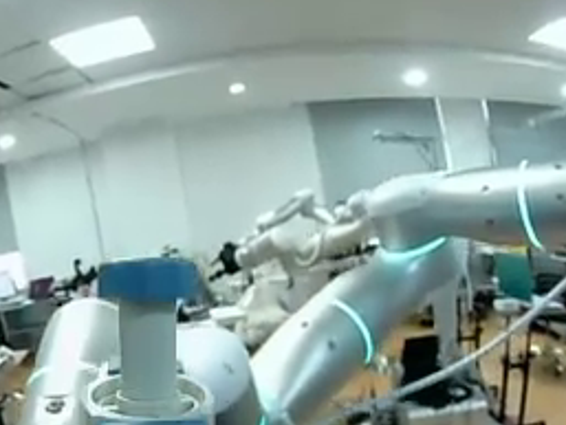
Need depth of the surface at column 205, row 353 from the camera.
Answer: 0.36 metres
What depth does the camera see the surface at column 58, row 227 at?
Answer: 5.08 metres
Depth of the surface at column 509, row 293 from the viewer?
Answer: 2.36 metres
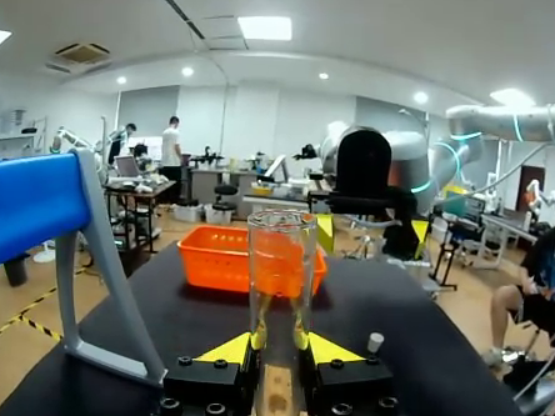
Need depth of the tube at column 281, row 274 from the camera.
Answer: 0.08 metres
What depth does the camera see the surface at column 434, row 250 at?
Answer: 3.36 metres
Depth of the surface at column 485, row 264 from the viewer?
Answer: 2.94 metres
